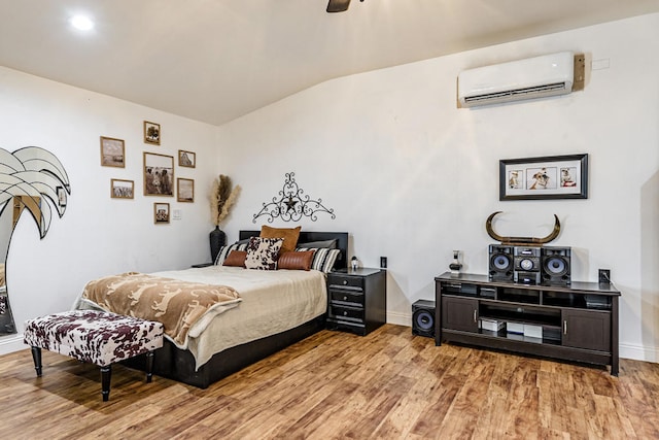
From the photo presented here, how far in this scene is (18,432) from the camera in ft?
7.14

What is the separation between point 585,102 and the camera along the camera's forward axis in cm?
346

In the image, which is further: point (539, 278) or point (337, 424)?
point (539, 278)

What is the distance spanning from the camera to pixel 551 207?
3598mm

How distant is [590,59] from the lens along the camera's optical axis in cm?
342

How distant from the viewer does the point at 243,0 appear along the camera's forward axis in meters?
3.05

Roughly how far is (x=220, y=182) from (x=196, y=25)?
8.38ft

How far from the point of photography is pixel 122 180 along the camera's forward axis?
4.40m

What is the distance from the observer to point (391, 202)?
4.39 m

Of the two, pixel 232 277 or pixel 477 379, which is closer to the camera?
pixel 477 379

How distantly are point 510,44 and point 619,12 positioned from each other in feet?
2.76

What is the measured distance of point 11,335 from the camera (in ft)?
11.5

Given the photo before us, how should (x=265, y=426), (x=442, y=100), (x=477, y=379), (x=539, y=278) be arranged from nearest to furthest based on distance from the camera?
(x=265, y=426)
(x=477, y=379)
(x=539, y=278)
(x=442, y=100)

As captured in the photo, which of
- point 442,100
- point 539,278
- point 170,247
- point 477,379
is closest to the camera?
point 477,379

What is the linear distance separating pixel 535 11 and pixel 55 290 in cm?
505

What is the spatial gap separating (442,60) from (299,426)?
3.66 metres

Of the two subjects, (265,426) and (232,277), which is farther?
(232,277)

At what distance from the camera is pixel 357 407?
2.46 m

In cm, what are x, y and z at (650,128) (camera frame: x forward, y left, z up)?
(326, -270, 77)

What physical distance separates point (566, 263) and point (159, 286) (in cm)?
343

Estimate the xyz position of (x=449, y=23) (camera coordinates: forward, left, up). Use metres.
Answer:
(3.41, -1.06, 1.73)

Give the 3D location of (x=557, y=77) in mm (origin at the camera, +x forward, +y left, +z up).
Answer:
(3336, -1966, 1225)

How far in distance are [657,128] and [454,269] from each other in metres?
2.05
